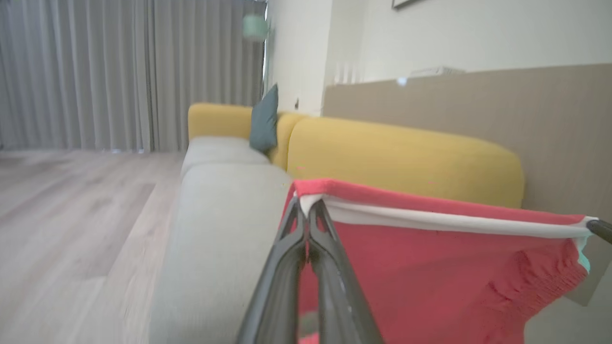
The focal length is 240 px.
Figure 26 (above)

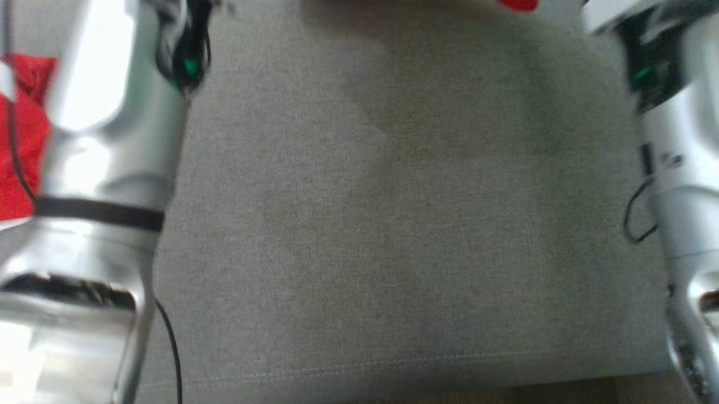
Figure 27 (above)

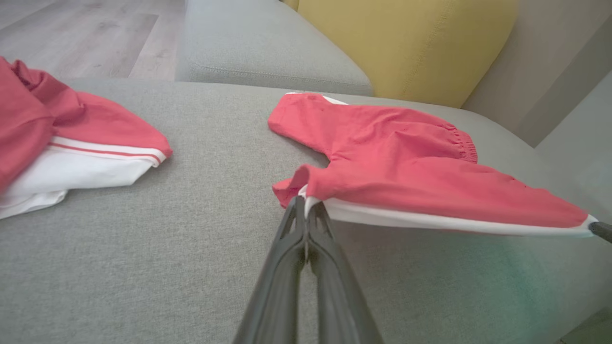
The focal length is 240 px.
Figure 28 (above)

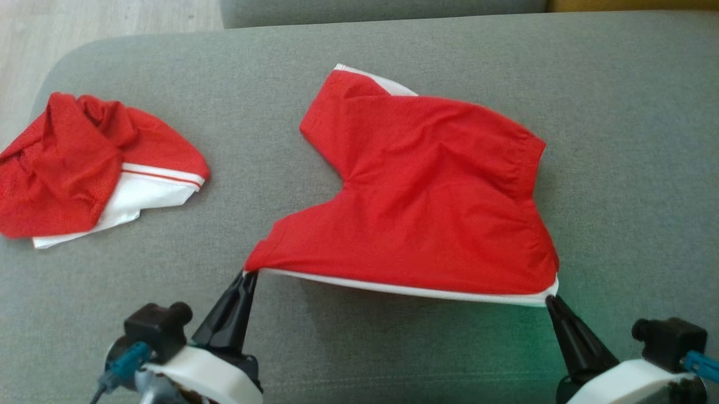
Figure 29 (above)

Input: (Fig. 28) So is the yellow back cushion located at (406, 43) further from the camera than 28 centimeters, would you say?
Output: yes
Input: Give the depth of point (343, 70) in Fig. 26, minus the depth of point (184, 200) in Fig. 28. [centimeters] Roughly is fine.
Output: 158 centimeters
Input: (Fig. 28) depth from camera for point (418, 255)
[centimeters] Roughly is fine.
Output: 24 centimeters
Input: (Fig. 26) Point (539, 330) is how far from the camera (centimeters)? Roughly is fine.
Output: 38 centimeters
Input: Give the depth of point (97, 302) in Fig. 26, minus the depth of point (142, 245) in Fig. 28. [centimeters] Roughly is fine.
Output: 58 centimeters
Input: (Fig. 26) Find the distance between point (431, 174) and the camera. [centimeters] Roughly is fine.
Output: 58 centimeters
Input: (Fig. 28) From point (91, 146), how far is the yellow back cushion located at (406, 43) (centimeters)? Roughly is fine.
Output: 77 centimeters
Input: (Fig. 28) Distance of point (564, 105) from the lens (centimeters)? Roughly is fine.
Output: 70 centimeters
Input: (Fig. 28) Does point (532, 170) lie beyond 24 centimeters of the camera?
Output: yes
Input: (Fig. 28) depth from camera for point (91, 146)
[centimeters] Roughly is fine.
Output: 22 centimeters
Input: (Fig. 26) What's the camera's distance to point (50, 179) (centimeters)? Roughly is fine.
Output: 181 centimeters
